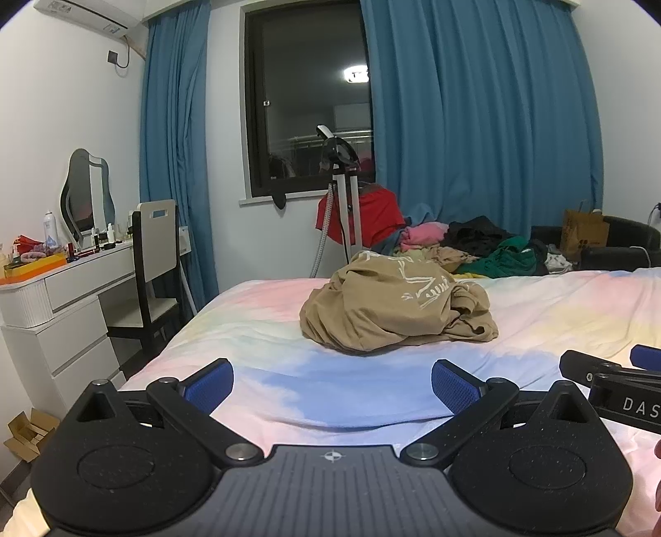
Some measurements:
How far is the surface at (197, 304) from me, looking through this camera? 6.2 ft
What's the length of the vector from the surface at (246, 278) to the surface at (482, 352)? 5.7 ft
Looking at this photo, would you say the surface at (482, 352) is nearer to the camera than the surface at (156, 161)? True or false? True
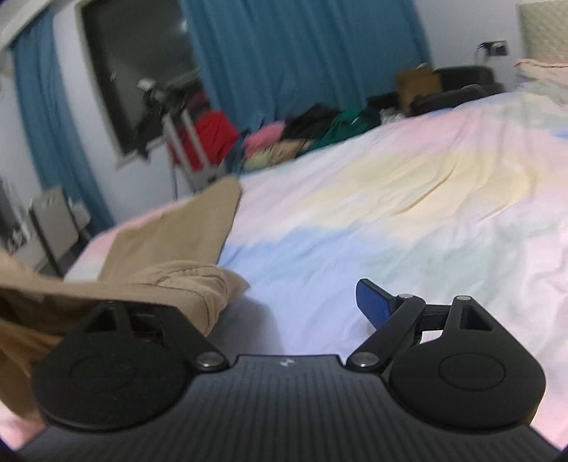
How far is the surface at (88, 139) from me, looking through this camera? 4.8 ft
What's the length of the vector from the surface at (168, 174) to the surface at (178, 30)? 3.4 ft
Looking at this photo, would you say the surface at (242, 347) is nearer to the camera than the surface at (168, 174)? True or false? True
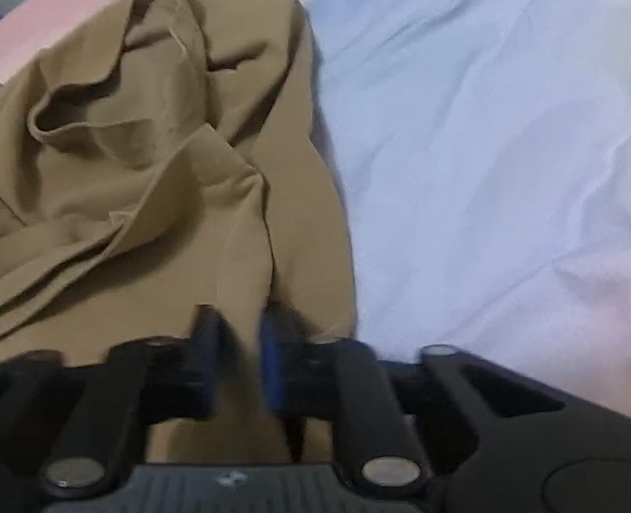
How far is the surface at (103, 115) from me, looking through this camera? 0.6 ft
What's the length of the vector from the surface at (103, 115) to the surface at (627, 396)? 0.7 ft
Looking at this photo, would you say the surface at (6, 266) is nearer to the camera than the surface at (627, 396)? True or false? False
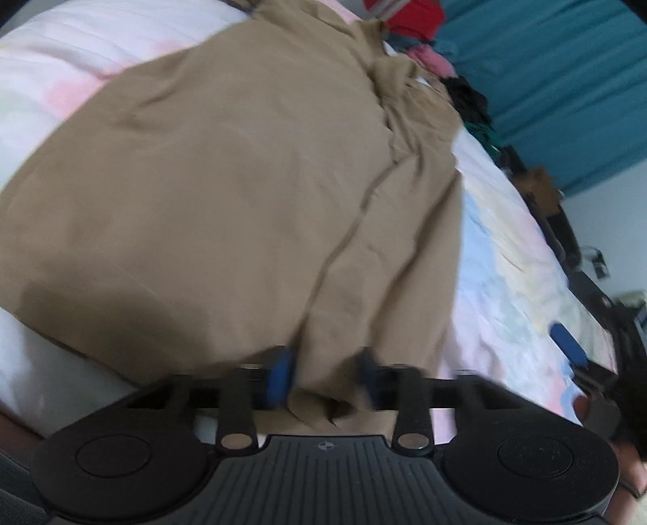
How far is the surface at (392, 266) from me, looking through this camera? 0.7 ft
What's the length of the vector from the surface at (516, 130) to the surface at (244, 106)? 6.1 ft
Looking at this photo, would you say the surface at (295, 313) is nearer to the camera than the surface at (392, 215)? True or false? True
